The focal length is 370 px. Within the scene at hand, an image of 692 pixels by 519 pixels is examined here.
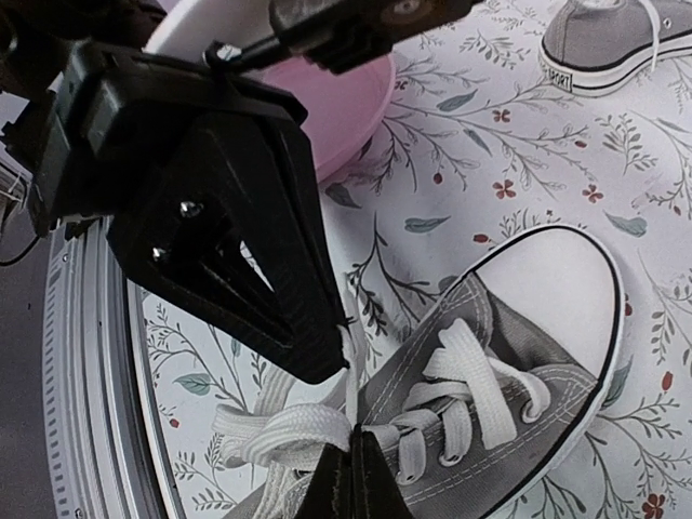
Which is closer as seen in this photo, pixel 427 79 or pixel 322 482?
pixel 322 482

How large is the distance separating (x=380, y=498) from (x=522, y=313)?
0.309 ft

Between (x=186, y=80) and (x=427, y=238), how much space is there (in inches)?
6.08

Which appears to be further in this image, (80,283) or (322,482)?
(80,283)

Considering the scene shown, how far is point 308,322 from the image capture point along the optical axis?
0.334ft

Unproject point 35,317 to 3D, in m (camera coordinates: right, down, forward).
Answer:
(-0.373, 0.071, 0.326)

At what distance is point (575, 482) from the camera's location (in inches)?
4.92

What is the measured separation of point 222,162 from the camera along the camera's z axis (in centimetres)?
8.7

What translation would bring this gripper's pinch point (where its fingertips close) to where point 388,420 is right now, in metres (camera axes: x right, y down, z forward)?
(0.014, 0.007, 0.033)

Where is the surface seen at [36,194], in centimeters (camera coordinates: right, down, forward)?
(-9.4, -1.9, 8.2)

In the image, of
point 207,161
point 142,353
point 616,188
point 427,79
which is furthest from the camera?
point 427,79

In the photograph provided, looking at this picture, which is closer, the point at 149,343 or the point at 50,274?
the point at 149,343

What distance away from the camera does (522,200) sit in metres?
0.195

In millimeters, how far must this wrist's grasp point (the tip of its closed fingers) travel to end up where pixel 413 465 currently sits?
29

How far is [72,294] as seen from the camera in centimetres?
30.8

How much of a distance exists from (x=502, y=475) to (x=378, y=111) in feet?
0.682

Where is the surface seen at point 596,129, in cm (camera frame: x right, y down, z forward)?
(16.4, -8.5, 19.6)

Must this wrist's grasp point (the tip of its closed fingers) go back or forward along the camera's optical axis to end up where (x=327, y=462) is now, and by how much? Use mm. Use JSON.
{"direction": "back", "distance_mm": 18}

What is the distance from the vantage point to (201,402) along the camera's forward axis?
0.683 feet

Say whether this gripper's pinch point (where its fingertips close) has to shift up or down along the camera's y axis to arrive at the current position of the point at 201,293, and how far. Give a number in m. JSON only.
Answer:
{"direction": "up", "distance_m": 0.041}

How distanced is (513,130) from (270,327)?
0.656 feet

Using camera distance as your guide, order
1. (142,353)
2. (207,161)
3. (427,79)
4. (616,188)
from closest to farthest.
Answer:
(207,161)
(616,188)
(142,353)
(427,79)

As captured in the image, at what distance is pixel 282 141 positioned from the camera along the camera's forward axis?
108mm

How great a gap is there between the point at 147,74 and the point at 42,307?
41.0 cm

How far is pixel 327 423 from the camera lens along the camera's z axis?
0.087 metres

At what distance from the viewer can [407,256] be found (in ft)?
0.674
